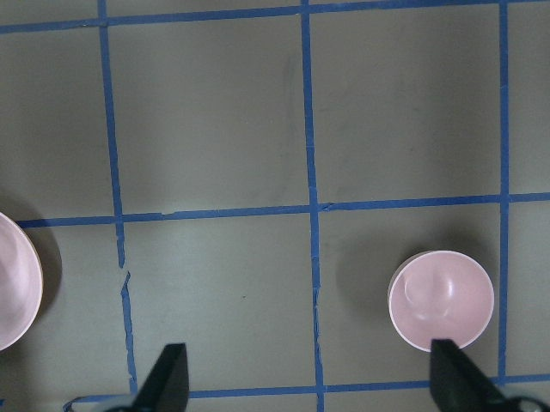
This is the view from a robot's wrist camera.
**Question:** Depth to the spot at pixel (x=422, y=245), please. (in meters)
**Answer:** The depth is 0.498m.

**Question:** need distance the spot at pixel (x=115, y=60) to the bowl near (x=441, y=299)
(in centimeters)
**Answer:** They're about 49.4cm apart.

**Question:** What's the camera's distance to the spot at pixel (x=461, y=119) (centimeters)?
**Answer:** Estimated at 48.0cm.

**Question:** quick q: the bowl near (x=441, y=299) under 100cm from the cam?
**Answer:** Yes

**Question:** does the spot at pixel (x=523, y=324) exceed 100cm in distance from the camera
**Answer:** No

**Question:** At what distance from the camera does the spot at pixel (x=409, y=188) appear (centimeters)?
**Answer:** Around 49.0cm.

